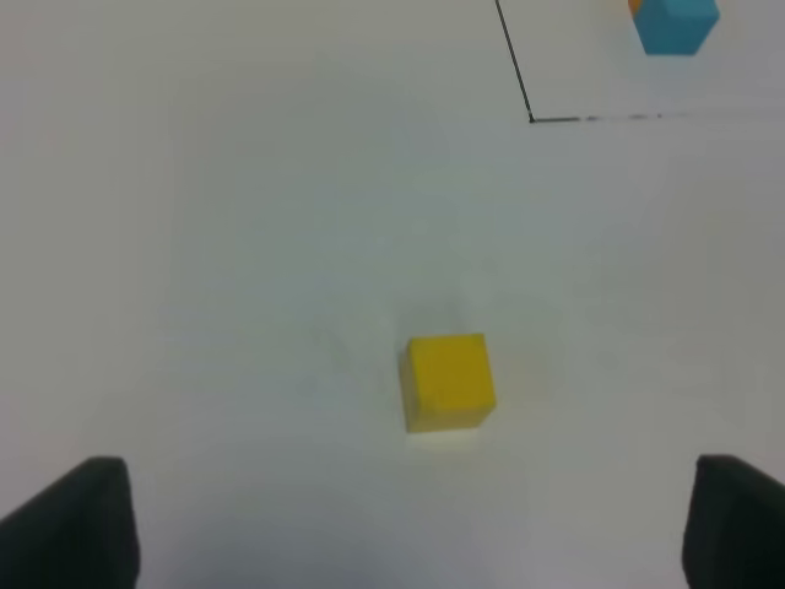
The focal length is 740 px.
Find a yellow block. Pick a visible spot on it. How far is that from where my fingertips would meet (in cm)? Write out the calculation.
Where the fingertips would meet: pixel (419, 480), depth ≈ 12.4 cm
Yellow block: pixel (448, 382), depth ≈ 36.7 cm
Forward = object depth - fingertip depth = 36.7 - 12.4 = 24.3 cm
Right of the fingertips ≈ 2.1 cm
Down from the fingertips ≈ 1.1 cm
Total distance = √(forward² + right² + down²) = √(24.3² + 2.1² + 1.1²) = 24.4 cm
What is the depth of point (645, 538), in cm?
38.3
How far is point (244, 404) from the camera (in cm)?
38.9
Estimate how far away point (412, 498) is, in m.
0.38
